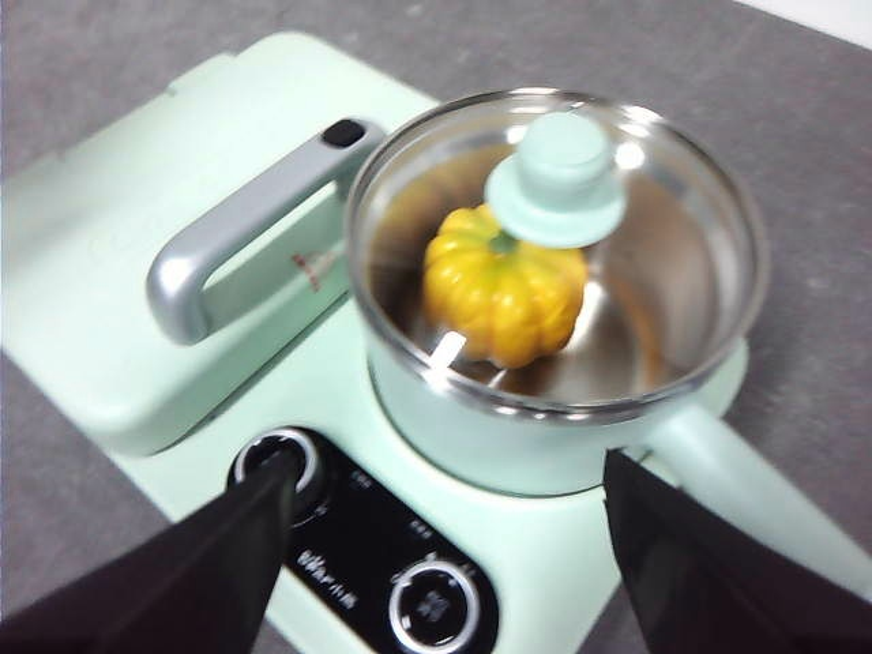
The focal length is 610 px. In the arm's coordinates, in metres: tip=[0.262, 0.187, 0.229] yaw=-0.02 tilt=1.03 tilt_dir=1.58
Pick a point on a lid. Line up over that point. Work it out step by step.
Lid: pixel (559, 260)
Spot straight below the gripper: (463, 621)
Gap right in the picture ≈ 0.045 m
Gap up in the picture ≈ 0.140 m
Picture right, in the arm's axes = (cos(yaw), sin(yaw)) = (cos(-0.02), sin(-0.02)) = (1.000, -0.020)
Picture up, in the arm's axes = (-sin(yaw), cos(yaw)) = (0.020, 1.000)
Move = gap right · picture right + gap up · picture up = 0.045 · (1.000, -0.020) + 0.140 · (0.020, 1.000) = (0.048, 0.139) m
New position = tip + move = (0.262, 0.187) + (0.048, 0.139) = (0.310, 0.326) m
Length of the move = √(0.048² + 0.139²) = 0.147 m
Lined up to begin with (within 0.02 m)? 0.147 ≥ 0.02, so no
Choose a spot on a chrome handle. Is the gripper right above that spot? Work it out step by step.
Chrome handle: pixel (239, 225)
Spot straight below the gripper: (463, 621)
Gap right in the picture ≈ -0.093 m
Gap up in the picture ≈ 0.141 m
Picture right, in the arm's axes = (cos(yaw), sin(yaw)) = (cos(-0.02), sin(-0.02)) = (1.000, -0.020)
Picture up, in the arm's axes = (-sin(yaw), cos(yaw)) = (0.020, 1.000)
Move = gap right · picture right + gap up · picture up = -0.093 · (1.000, -0.020) + 0.141 · (0.020, 1.000) = (-0.090, 0.143) m
New position = tip + move = (0.262, 0.187) + (-0.090, 0.143) = (0.172, 0.330) m
Length of the move = √((-0.090)² + 0.143²) = 0.169 m
Lined up (within 0.02 m)? 0.169 ≥ 0.02, so no
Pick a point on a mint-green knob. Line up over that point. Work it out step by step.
Mint-green knob: pixel (557, 179)
Spot straight below the gripper: (463, 621)
Gap right in the picture ≈ 0.034 m
Gap up in the picture ≈ 0.107 m
Picture right, in the arm's axes = (cos(yaw), sin(yaw)) = (cos(-0.02), sin(-0.02)) = (1.000, -0.020)
Picture up, in the arm's axes = (-sin(yaw), cos(yaw)) = (0.020, 1.000)
Move = gap right · picture right + gap up · picture up = 0.034 · (1.000, -0.020) + 0.107 · (0.020, 1.000) = (0.036, 0.106) m
New position = tip + move = (0.262, 0.187) + (0.036, 0.106) = (0.298, 0.293) m
Length of the move = √(0.036² + 0.106²) = 0.112 m
Lined up to begin with (within 0.02 m)? 0.112 ≥ 0.02, so no
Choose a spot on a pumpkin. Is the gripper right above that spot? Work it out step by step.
Pumpkin: pixel (503, 301)
Spot straight below the gripper: (463, 621)
Gap right in the picture ≈ 0.020 m
Gap up in the picture ≈ 0.120 m
Picture right, in the arm's axes = (cos(yaw), sin(yaw)) = (cos(-0.02), sin(-0.02)) = (1.000, -0.020)
Picture up, in the arm's axes = (-sin(yaw), cos(yaw)) = (0.020, 1.000)
Move = gap right · picture right + gap up · picture up = 0.020 · (1.000, -0.020) + 0.120 · (0.020, 1.000) = (0.022, 0.120) m
New position = tip + move = (0.262, 0.187) + (0.022, 0.120) = (0.284, 0.307) m
Length of the move = √(0.022² + 0.120²) = 0.122 m
Lined up (within 0.02 m)? 0.122 ≥ 0.02, so no
